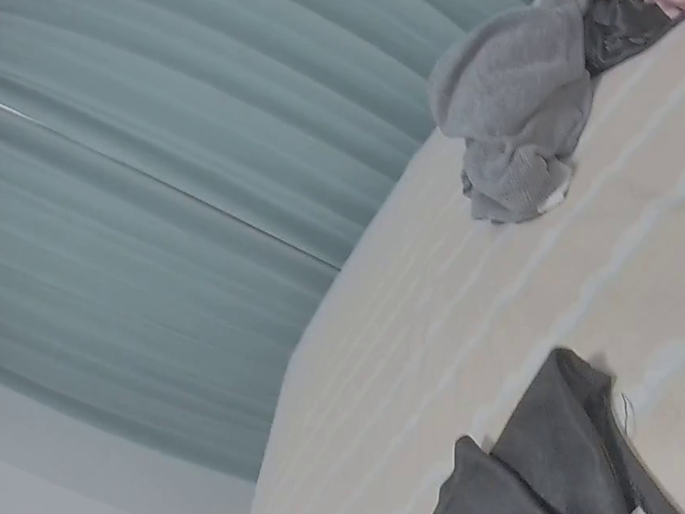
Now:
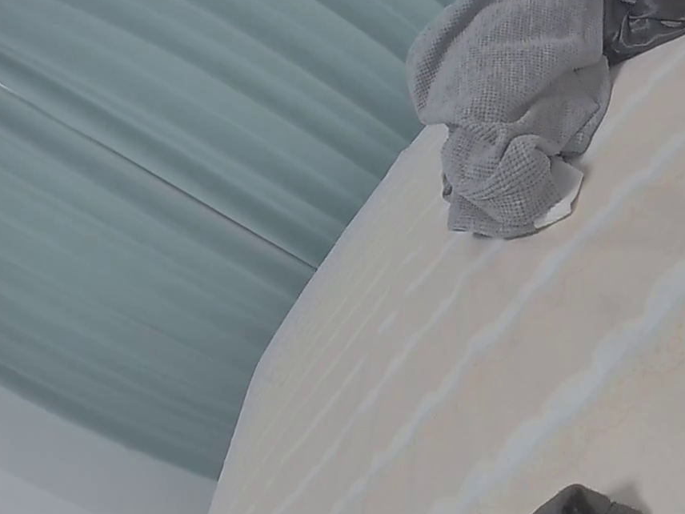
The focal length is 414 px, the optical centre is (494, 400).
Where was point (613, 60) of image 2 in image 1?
[593, 73]
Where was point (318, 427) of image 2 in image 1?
[369, 391]
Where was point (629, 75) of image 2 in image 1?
[605, 86]
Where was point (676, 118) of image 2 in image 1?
[636, 123]
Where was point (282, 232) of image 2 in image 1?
[305, 236]
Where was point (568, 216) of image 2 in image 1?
[562, 202]
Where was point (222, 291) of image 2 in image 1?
[252, 295]
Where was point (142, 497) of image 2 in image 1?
[182, 497]
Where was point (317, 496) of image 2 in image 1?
[375, 440]
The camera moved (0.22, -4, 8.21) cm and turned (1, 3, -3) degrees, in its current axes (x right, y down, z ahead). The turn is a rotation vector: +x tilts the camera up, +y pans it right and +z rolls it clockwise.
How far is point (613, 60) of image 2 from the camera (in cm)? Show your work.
Match in image 1: (593, 73)
Lens distortion: too large to triangulate
Depth by eye ≈ 26.9 cm
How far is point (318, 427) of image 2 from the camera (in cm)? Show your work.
Match in image 1: (369, 391)
Lens distortion: too large to triangulate
Depth by eye ≈ 41.1 cm
